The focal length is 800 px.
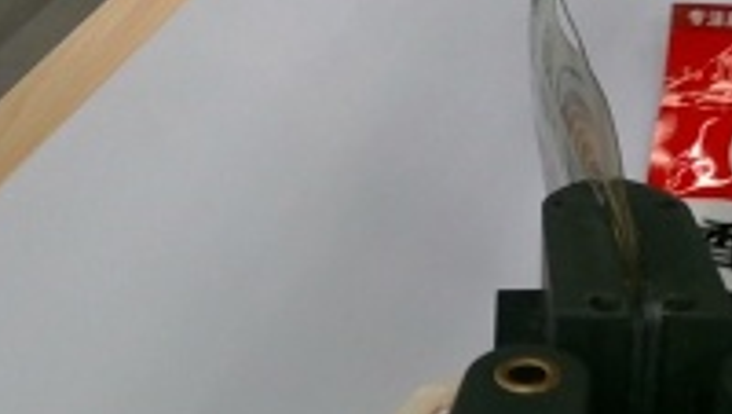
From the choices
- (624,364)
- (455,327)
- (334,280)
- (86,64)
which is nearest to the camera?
(624,364)

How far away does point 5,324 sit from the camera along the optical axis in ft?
1.329

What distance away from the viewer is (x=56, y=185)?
45.1 centimetres

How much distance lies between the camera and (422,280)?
1.121ft

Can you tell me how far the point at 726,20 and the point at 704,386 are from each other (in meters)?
0.322

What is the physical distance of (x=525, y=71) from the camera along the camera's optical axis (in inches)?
15.42

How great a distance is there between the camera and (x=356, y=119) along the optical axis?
41.0 centimetres

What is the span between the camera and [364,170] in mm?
389

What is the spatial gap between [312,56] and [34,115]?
7.25 inches

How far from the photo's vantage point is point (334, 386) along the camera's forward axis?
32.8 cm

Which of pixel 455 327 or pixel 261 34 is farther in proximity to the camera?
pixel 261 34

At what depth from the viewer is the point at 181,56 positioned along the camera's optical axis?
1.584 ft

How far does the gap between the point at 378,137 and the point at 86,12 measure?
142.4 centimetres

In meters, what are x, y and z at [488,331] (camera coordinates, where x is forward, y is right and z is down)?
(0.317, 0.049, 0.050)

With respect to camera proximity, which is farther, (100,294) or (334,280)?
(100,294)

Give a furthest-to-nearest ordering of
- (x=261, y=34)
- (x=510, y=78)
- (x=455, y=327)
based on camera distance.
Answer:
(x=261, y=34) → (x=510, y=78) → (x=455, y=327)

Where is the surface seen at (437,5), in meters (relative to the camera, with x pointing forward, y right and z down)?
(0.441, 0.040, -0.112)

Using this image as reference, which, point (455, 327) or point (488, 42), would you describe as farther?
point (488, 42)

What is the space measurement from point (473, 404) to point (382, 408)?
0.254 metres

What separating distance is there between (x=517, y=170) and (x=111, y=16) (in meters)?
0.326

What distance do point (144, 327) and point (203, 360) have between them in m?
0.037

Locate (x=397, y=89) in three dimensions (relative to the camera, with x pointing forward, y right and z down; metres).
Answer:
(0.413, 0.017, -0.060)

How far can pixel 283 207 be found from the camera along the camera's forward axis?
1.286 ft
